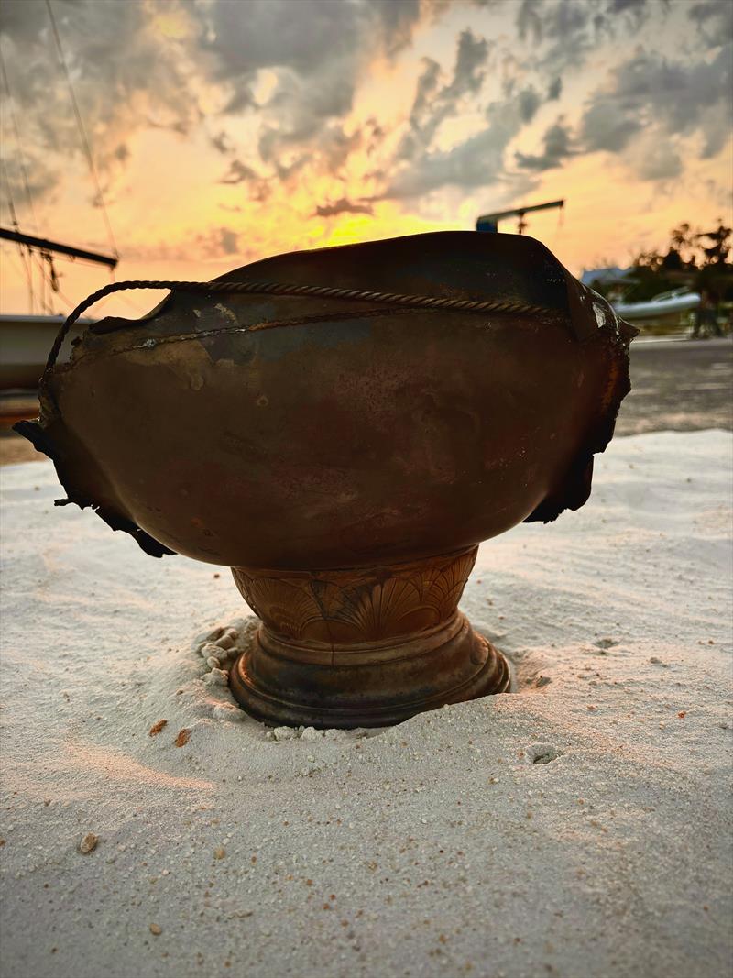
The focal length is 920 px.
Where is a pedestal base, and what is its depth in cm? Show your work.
Location: (363, 645)
Opposite edges: (237, 659), (486, 640)
Size in pixels = √((486 - 237)² + (659 - 640)²) = 250 px
Real size ≈ 14.1 cm
Depth = focal length · real size / size in pixels = 920 · 14.1 / 250 = 51.9 cm
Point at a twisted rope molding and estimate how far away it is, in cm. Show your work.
Location: (306, 292)
Opposite edges: (71, 312), (556, 312)
Size in pixels = 556 - 71 = 485 px
Real size ≈ 21.3 cm
Depth = focal length · real size / size in pixels = 920 · 21.3 / 485 = 40.4 cm
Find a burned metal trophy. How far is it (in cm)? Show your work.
Location: (345, 452)
Opposite edges: (67, 500), (629, 389)
Size in pixels = √((629 - 67)² + (500 - 389)²) = 573 px
Real size ≈ 27.5 cm
Depth = focal length · real size / size in pixels = 920 · 27.5 / 573 = 44.2 cm
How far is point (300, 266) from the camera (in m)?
0.417
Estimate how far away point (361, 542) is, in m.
0.452
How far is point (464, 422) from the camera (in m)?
0.430
